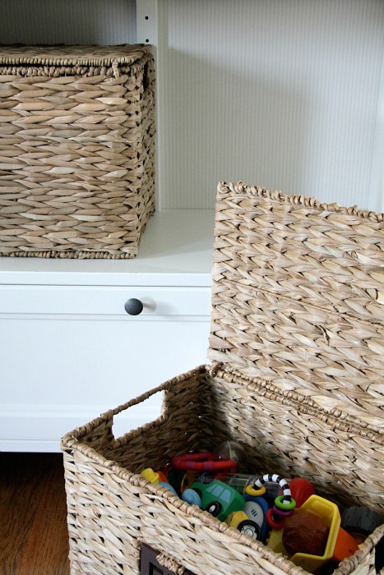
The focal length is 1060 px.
depth at the colorful plastic toy seen at (331, 538):
1.53 metres
deeper of the surface at (45, 195) and the surface at (268, 212):
the surface at (45, 195)
sensor-to-surface at (166, 428) distance:
1.74 metres
the surface at (74, 480) depth:
1.57 metres
the colorful plastic toy seen at (331, 538) → the surface at (45, 195) length:
0.78 metres
d(the surface at (268, 212), the surface at (166, 428)):
0.41 metres
